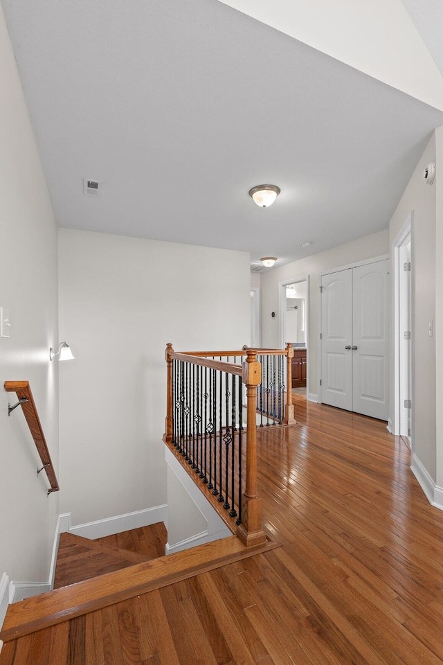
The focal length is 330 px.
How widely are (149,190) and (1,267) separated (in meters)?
1.96

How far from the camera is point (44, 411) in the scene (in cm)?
259

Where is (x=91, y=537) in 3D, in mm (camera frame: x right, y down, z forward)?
(-1556, 2439, 3939)

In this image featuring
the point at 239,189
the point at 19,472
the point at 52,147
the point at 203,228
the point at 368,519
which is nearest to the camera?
the point at 19,472

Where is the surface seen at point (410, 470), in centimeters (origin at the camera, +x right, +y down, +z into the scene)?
(153, 112, 267)

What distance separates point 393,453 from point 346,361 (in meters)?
1.84

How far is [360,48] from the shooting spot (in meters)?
1.67

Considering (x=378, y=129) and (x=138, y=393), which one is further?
(x=138, y=393)

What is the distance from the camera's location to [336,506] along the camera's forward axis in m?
2.14

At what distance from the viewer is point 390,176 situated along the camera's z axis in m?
2.77

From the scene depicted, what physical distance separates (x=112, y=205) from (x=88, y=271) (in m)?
1.08

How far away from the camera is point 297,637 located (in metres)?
1.21

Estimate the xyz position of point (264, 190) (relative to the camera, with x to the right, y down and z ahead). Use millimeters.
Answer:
(376, -1255, 2914)

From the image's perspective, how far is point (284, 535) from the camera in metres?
1.84

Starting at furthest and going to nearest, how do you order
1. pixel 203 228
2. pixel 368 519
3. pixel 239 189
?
pixel 203 228, pixel 239 189, pixel 368 519

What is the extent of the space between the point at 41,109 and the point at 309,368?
4.78m

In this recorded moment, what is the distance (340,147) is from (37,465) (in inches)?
118

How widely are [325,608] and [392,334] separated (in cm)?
295

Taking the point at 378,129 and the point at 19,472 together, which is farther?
the point at 378,129

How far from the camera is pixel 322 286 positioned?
522 centimetres

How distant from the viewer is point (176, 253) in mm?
4629

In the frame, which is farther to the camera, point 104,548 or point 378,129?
point 104,548

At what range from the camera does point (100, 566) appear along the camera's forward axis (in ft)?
9.39
